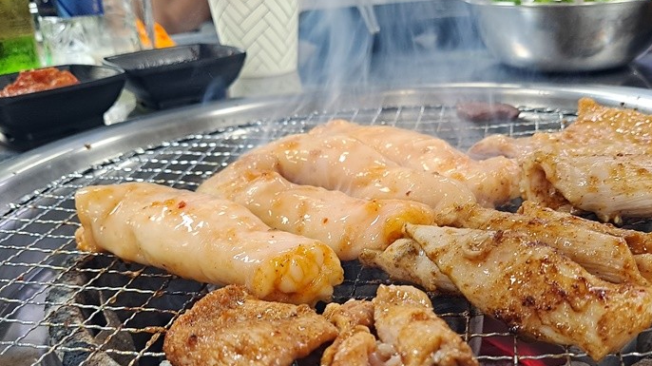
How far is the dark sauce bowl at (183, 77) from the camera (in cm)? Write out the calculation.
Endpoints: (124, 75), (245, 58)
True size ~ 8.2 cm
Apparent size = sqrt((245 - 124)**2 + (75 - 58)**2) = 122 px
Focal length ~ 660 px
Distance from the camera = focal length * true size / apparent size = 660 * 8.2 / 122 = 44.4 cm
